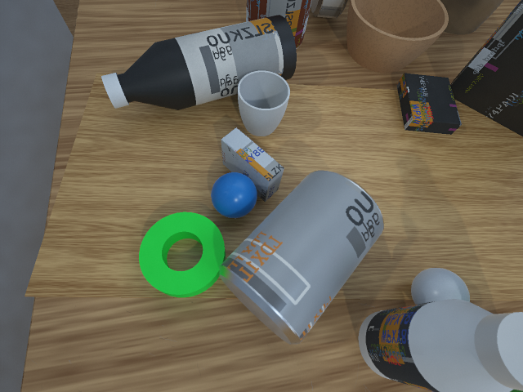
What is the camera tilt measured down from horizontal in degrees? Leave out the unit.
65
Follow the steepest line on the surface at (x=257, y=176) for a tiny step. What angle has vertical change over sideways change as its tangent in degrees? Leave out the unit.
89
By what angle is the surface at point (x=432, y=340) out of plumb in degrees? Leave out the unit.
24
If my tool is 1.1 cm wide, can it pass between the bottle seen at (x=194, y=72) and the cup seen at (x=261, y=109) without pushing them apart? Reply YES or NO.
NO
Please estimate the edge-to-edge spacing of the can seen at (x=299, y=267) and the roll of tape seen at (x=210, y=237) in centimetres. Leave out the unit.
0.6
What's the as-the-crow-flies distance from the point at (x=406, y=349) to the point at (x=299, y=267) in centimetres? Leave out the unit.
7.5
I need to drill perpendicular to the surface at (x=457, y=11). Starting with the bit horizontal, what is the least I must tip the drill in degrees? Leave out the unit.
5
